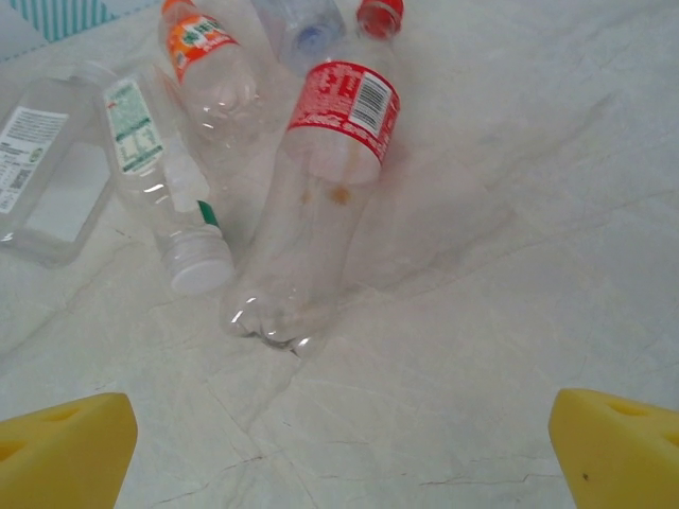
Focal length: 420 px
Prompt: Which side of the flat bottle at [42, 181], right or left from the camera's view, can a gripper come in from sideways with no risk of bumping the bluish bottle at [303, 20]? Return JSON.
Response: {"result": "left"}

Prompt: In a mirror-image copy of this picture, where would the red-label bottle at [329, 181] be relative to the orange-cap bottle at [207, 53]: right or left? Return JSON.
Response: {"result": "left"}

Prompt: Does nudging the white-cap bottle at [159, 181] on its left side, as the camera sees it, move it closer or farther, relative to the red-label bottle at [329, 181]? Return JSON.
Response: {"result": "closer"}

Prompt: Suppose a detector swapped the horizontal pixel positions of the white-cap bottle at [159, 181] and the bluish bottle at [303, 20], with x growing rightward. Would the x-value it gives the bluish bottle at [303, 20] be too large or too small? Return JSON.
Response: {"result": "too small"}

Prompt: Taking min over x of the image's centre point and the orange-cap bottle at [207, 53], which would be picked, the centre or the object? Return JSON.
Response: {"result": "the object"}

